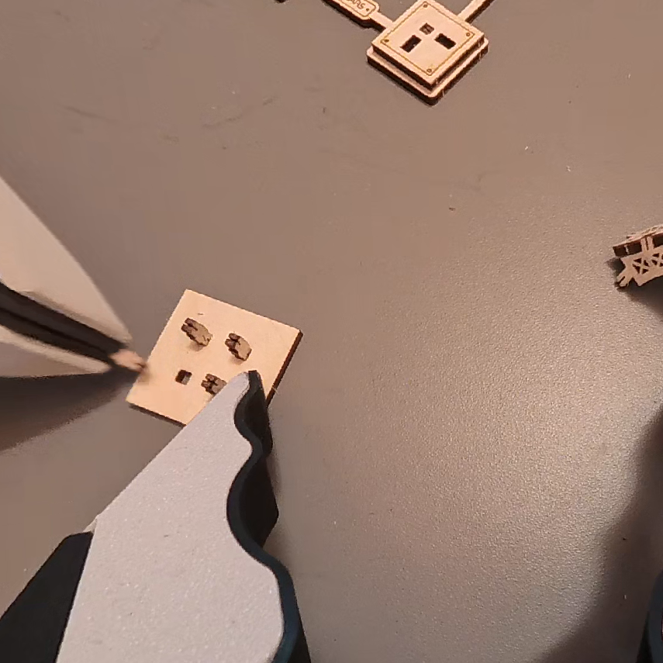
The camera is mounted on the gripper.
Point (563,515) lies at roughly 130 millimeters from the camera.
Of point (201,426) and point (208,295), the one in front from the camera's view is point (201,426).
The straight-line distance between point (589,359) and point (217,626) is 107 millimeters.
